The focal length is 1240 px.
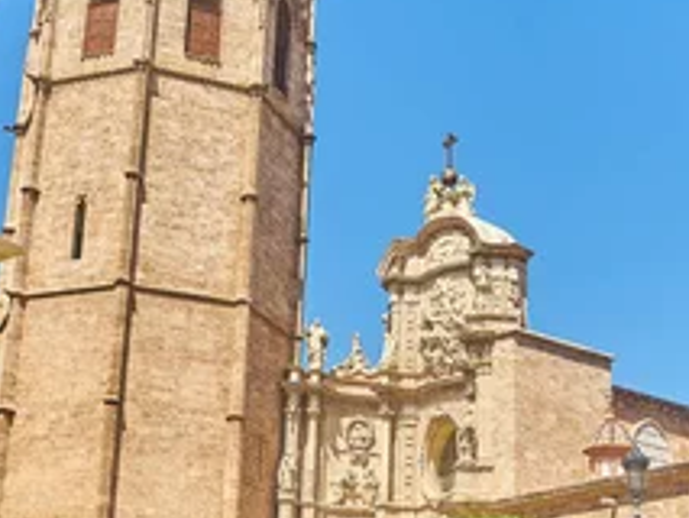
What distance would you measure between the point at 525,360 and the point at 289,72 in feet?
39.9

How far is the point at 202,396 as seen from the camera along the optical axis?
33.5 metres

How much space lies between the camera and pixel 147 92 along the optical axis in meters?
35.3

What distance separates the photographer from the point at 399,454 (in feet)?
117

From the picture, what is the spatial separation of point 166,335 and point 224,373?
1906 mm

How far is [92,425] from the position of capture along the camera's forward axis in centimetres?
3226

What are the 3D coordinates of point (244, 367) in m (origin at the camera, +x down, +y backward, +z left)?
(2.96, -33.78, 2.71)

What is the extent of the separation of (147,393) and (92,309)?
9.17ft

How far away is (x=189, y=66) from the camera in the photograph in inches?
1425

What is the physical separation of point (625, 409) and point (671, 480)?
293 inches

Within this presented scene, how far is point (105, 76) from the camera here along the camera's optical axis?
35963mm

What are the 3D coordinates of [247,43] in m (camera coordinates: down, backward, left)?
(-6.37, -37.13, 2.86)

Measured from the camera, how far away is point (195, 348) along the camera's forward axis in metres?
33.9

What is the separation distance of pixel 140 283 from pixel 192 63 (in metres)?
6.94

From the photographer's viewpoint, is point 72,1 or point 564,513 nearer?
point 564,513

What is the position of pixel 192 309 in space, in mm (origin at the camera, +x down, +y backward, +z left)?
(1388, -34199, 4158)

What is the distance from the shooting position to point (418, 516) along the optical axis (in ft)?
114

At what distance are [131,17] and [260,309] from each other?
921 cm

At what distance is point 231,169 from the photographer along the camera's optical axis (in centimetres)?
3592
